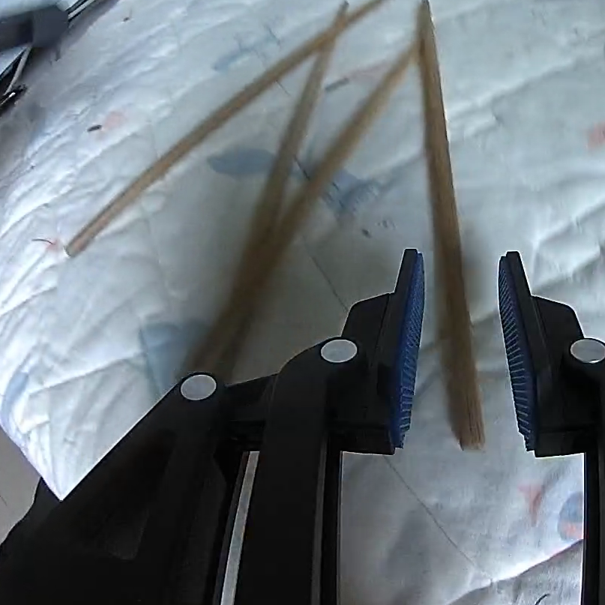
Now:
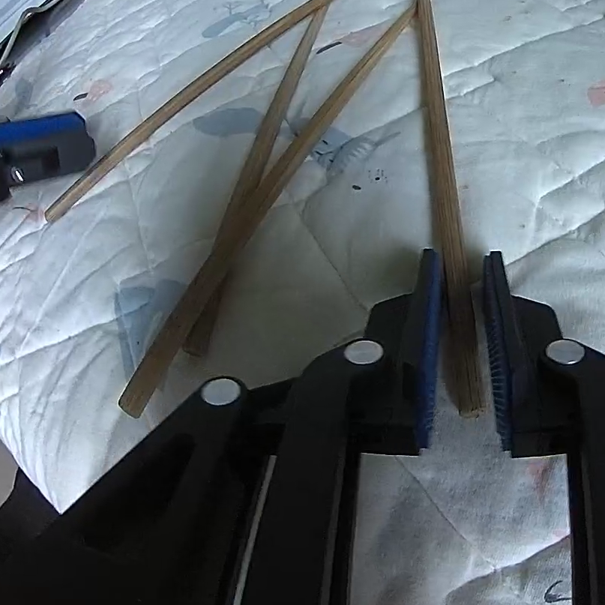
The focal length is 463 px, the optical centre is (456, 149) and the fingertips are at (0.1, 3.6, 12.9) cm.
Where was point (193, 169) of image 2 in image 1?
[210, 209]
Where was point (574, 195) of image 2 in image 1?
[571, 240]
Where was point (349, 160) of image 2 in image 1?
[359, 205]
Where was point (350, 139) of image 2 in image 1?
[359, 182]
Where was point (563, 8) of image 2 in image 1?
[564, 42]
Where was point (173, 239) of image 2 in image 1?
[194, 278]
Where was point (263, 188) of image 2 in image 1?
[277, 230]
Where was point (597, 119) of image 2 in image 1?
[594, 161]
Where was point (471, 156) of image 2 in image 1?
[474, 201]
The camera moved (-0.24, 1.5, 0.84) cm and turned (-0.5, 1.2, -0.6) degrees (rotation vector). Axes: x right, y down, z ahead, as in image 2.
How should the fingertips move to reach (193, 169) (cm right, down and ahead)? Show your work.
Match in image 1: (210, 209)
Lens distortion: too large to triangulate
Depth by eye ≈ 16.9 cm
Right of the camera ≈ -10.9 cm
Down from the camera ≈ 0.9 cm
From the fingertips = (right, down, depth) − fingertips = (-10.9, 0.9, 16.9) − (0.1, 3.6, 12.9) = (-11.0, -2.7, 4.0) cm
Between the fingers? no
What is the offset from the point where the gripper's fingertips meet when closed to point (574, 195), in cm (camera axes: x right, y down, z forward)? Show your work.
Match in image 1: (571, 240)
Lens distortion: small
With the camera's turn undone = (571, 240) rotated by (0.5, -1.2, 0.6) degrees = (560, 237)
Disparity in y = 237 − 195 = 42 px
Pixels from centre = 237 − 149 = 88 px
Depth = (focal length × move down − pixels from centre × move ahead) / disparity = (463 × 1.5 − 88 × 0.84) / 42 = (694.5 − 73.92) / 42 = 620.58 / 42 = 14.8 cm
Right of the camera = (x − centre x) × depth / focal length = (574 − 456) × 14.8 / 463 = 3.8 cm
Down from the camera = (y − centre y) × depth / focal length = (195 − 149) × 14.8 / 463 = 1.5 cm
From the fingertips = (right, down, depth) − fingertips = (3.8, 1.5, 14.8) − (0.1, 3.6, 12.9) = (3.7, -2.1, 1.9) cm
Between the fingers? no
